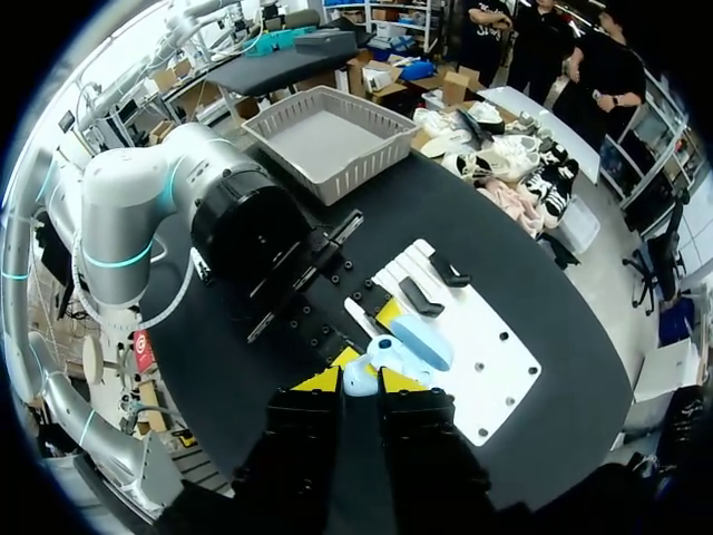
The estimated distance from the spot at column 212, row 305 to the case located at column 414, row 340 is 35.9 cm.
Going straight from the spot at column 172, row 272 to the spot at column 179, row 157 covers 31.1 cm.
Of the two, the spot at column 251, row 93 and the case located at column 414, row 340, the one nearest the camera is the case located at column 414, row 340.
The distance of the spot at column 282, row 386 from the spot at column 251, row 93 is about 117.2 cm.
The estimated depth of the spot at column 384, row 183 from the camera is 41.5 cm.
